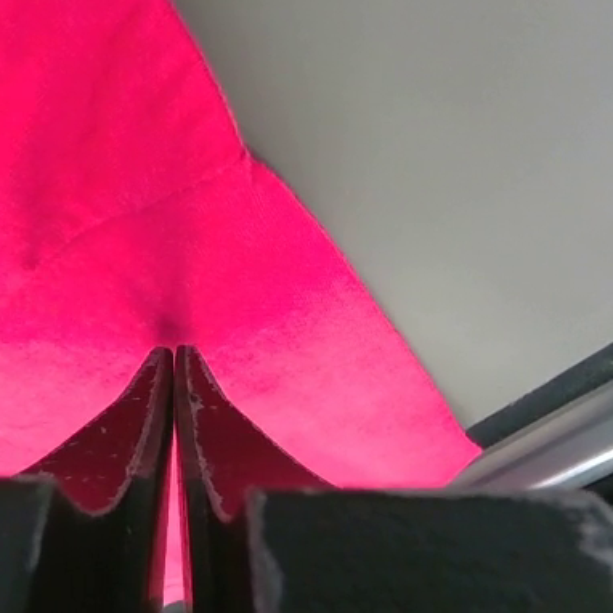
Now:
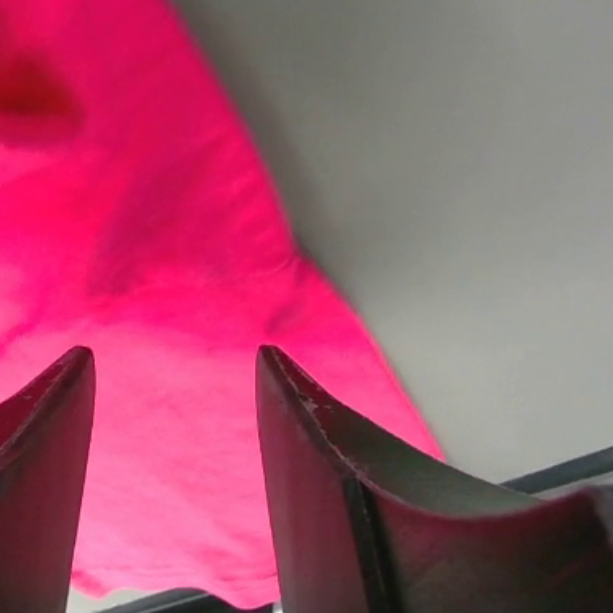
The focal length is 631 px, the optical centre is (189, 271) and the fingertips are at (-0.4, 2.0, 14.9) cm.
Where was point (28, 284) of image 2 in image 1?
out of view
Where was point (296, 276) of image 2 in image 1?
[247, 175]
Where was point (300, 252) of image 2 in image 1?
[247, 144]
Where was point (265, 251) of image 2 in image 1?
[208, 149]
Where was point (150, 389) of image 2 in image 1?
[103, 363]
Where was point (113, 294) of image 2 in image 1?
[41, 242]
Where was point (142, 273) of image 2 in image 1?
[71, 207]
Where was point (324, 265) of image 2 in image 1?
[275, 159]
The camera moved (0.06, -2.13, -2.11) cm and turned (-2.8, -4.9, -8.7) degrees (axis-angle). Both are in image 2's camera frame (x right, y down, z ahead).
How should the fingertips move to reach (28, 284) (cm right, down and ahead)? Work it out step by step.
Match in image 1: out of view, so can't triangulate
Estimated depth ≈ 15.7 cm
Right of the camera = (x − centre x) × depth / focal length = (28 − 189) × 15.7 / 631 = -4.0 cm
Down from the camera = (y − centre y) × depth / focal length = (284 − 271) × 15.7 / 631 = 0.3 cm
From the fingertips = (right, down, depth) − fingertips = (-4.0, 0.3, 15.7) − (-0.4, 2.0, 14.9) = (-3.6, -1.7, 0.8) cm
Is that point where the fingertips would close? no
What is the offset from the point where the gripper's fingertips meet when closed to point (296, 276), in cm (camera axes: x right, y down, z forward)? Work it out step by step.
Match in image 1: (247, 175)
Lens distortion: small
Without the rotation = (247, 175) rotated by (2.8, 4.9, 8.7) degrees = (319, 156)
Shift in y = 156 − 276 = -120 px
Pixels from centre = 156 − 271 = -115 px
Depth = (focal length × move down − pixels from centre × move ahead) / shift = (631 × (-2.13) − (-115) × (-2.11)) / (-120) = (-1344.03 − 242.65) / (-120) = -1586.68 / (-120) = 13.2 cm
Right of the camera = (x − centre x) × depth / focal length = (296 − 189) × 13.2 / 631 = 2.2 cm
Down from the camera = (y − centre y) × depth / focal length = (276 − 271) × 13.2 / 631 = 0.1 cm
From the fingertips = (right, down, depth) − fingertips = (2.2, 0.1, 13.2) − (-0.4, 2.0, 14.9) = (2.6, -1.9, -1.7) cm
Is that point where the fingertips would close? no
